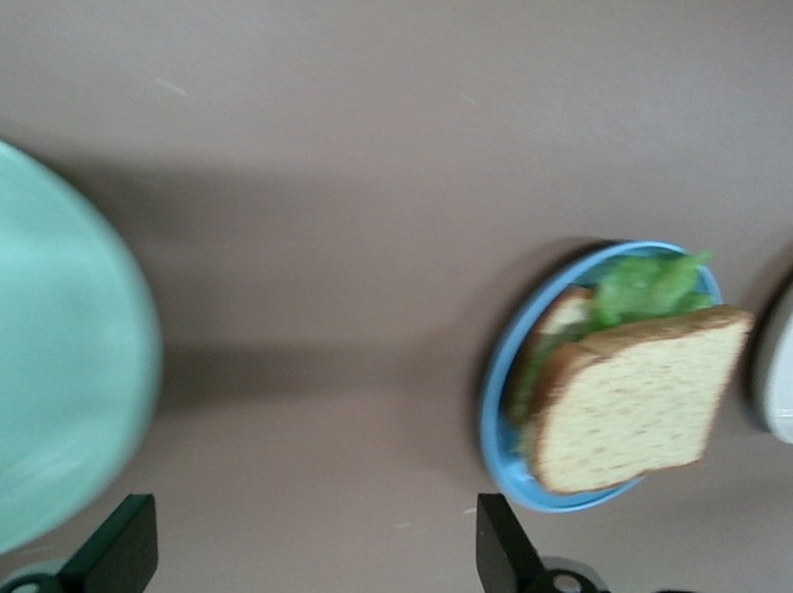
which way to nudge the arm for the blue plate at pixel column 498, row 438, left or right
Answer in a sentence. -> I'm going with right.
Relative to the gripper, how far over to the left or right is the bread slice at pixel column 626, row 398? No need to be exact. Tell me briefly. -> Estimate: 0.17m right.
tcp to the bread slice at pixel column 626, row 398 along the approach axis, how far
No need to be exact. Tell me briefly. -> 0.15m from the fingertips.
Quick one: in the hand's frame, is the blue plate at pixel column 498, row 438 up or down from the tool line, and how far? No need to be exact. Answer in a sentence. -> The gripper should go 0.04m down.
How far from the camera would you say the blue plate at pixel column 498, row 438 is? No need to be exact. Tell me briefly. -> About 0.35m from the camera.
